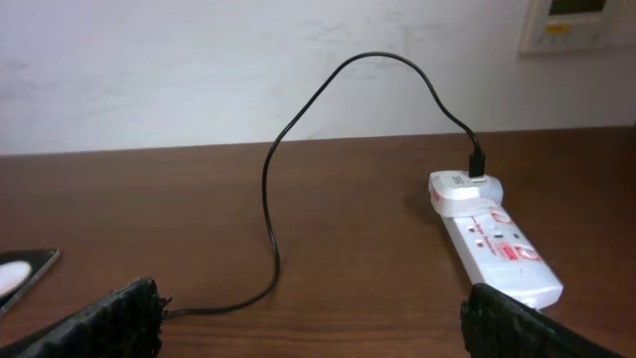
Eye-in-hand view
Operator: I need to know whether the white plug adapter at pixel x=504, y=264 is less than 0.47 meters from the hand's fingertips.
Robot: Yes.
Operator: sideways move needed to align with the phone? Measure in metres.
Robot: Left by 0.321 meters.
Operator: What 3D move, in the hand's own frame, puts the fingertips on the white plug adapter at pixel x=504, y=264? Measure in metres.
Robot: Right by 0.167 meters, down by 0.116 meters, forward by 0.156 meters.
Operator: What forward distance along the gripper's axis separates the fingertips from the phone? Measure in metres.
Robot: 0.207 meters.
